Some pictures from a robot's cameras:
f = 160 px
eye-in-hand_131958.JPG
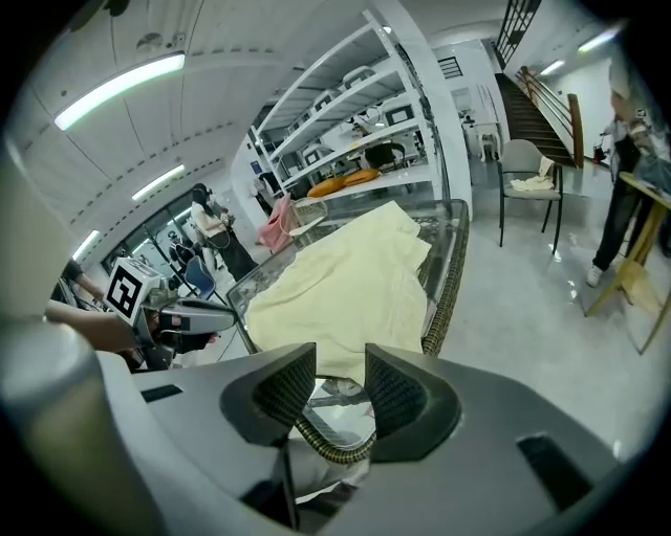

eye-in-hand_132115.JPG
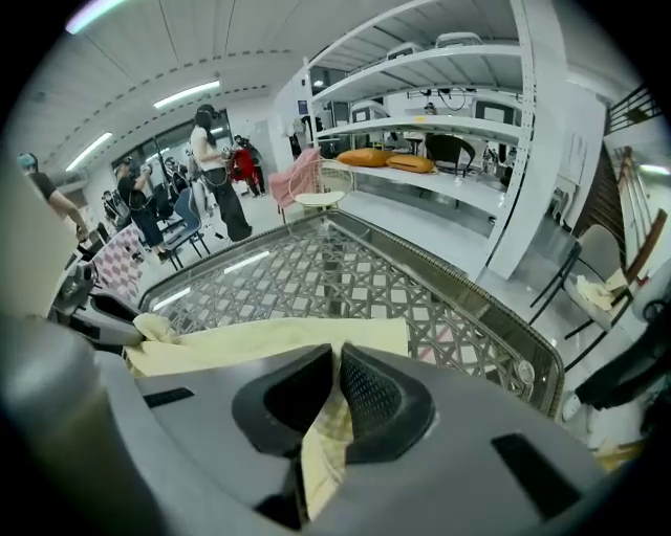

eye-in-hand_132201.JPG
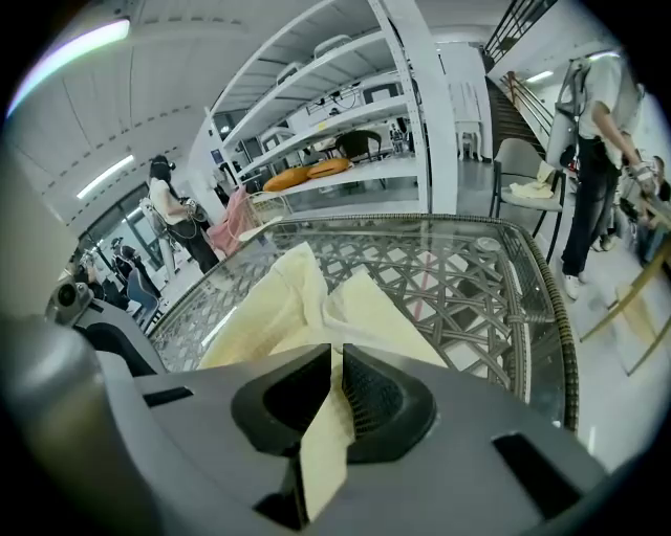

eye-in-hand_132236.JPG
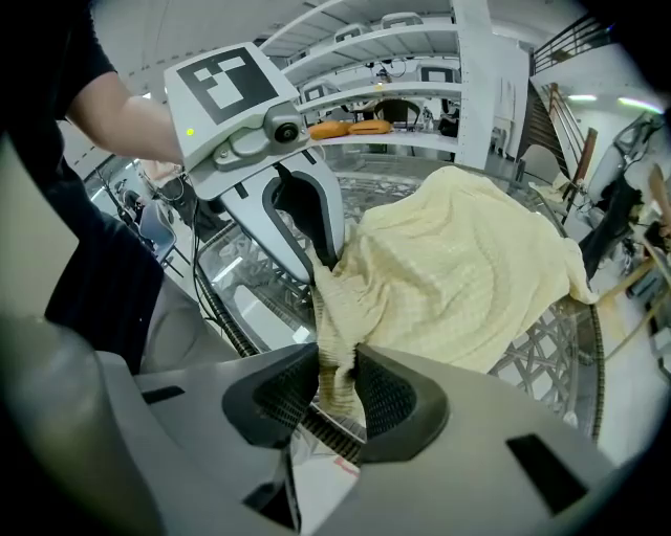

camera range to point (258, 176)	10.0 centimeters.
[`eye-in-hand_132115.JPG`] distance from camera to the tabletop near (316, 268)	29.1 centimeters.
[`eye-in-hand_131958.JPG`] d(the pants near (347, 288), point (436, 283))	14.6 centimeters.
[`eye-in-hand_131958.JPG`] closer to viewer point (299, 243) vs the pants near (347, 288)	The pants near (347, 288).
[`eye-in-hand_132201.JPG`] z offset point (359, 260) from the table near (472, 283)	8.9 centimeters.
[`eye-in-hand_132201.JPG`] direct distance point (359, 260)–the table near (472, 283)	15.0 centimeters.
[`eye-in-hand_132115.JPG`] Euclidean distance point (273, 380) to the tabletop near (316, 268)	23.8 centimeters.
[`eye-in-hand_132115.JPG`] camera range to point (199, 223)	124.1 centimeters.
